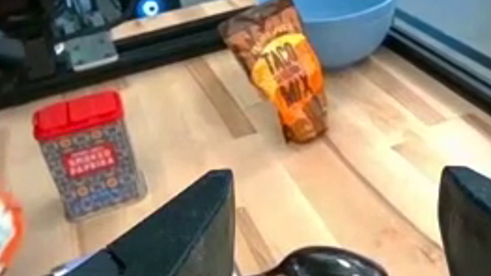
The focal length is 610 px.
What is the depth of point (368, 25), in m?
0.603
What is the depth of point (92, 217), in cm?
47.5
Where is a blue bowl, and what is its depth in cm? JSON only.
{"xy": [351, 40], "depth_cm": 60.7}
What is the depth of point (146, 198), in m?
0.488
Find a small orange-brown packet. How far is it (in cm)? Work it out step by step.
Location: (264, 36)
Edge pixels: (251, 8), (316, 136)
Apparent span = sqrt((316 - 251)^2 + (136 - 8)^2) = 144 px
Real span: about 12.2 cm
Depth = focal length * real span / apparent span = 610 * 12.2 / 144 = 51.7 cm
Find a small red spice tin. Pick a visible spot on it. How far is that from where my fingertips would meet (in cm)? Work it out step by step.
Where the fingertips would meet: pixel (351, 200), depth: about 10.9 cm
Small red spice tin: pixel (81, 133), depth: about 44.5 cm
Forward = object depth - fingertip depth = 44.5 - 10.9 = 33.6 cm
Right of the fingertips: about -16.5 cm
Down from the fingertips: about 0.8 cm
Total distance = sqrt(forward^2 + right^2 + down^2) = sqrt(33.6^2 + (-16.5)^2 + 0.8^2) = 37.4 cm
